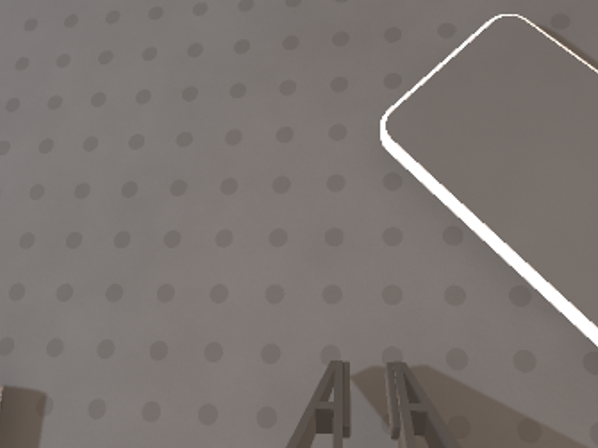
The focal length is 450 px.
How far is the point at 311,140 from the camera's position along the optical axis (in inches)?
7.13

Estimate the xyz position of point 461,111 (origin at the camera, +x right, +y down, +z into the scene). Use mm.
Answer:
(59, -40, 162)

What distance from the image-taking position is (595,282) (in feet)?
0.44

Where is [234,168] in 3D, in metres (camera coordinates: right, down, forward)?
(-0.025, -0.022, 0.185)

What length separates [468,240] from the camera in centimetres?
15.5

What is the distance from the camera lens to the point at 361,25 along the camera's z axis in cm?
19.2

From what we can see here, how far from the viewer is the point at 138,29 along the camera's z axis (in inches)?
8.58

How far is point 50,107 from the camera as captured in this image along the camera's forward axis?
0.21 metres

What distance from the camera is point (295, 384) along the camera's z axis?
0.15m

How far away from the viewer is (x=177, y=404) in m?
0.16

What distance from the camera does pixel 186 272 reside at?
0.577 feet

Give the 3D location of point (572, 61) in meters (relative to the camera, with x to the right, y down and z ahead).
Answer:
(0.097, -0.058, 0.158)
